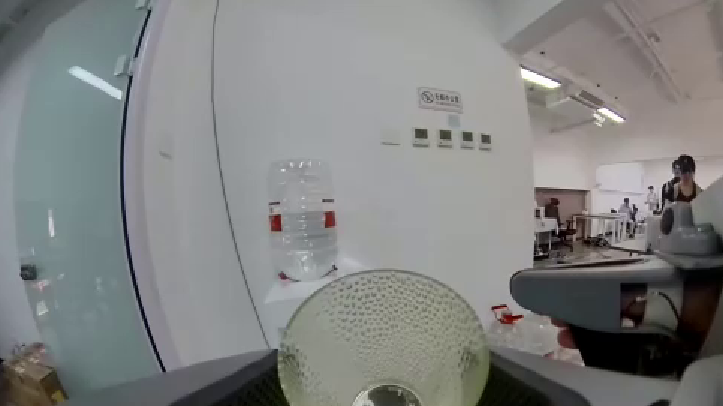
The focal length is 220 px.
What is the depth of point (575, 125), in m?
4.237
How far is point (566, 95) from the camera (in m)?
3.002
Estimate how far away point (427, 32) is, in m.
1.043
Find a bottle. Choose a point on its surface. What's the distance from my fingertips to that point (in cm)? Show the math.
Where the fingertips would meet: pixel (396, 337), depth ≈ 11.0 cm
Bottle: pixel (298, 185), depth ≈ 76.0 cm
Forward = object depth − fingertip depth = 76.0 − 11.0 = 65.0 cm
Right of the fingertips ≈ -29.7 cm
Down from the fingertips ≈ -22.7 cm
Straight-line distance = √(forward² + right² + down²) = √(65.0² + (-29.7)² + (-22.7)²) = 75.0 cm
